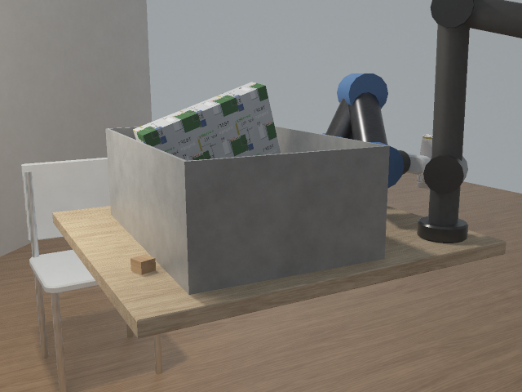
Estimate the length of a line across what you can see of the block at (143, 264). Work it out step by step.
Actual size ≈ 4.6 cm
Edge pixels: (130, 268), (155, 261)
Apparent size = sqrt((155 - 130)^2 + (268 - 261)^2) = 26 px
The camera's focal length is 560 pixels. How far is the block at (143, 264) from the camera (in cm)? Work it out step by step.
Distance = focal length * actual size / apparent size = 560 * 4.6 / 26 = 99.1 cm
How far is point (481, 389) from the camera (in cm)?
219.8
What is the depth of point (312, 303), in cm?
301.9
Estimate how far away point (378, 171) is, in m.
1.048
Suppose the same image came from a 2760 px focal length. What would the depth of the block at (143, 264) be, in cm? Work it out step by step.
Distance = focal length * actual size / apparent size = 2760 * 4.6 / 26 = 488.3 cm
